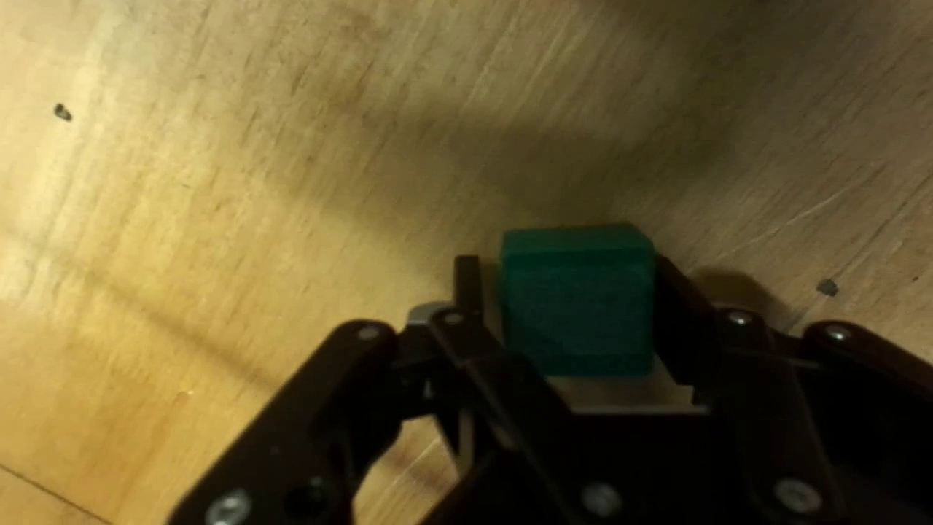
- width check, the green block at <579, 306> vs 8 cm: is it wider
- no
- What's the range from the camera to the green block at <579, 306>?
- 5.8 in.
